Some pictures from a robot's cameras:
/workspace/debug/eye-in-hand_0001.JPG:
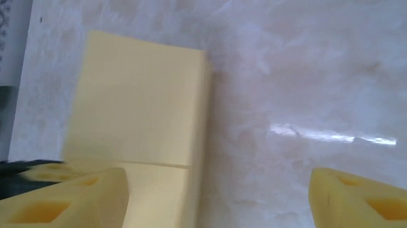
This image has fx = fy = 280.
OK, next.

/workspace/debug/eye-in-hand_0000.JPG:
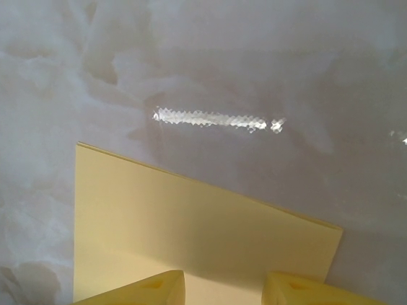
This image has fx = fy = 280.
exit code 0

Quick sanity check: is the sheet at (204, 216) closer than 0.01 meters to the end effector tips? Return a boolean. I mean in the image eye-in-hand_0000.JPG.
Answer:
false
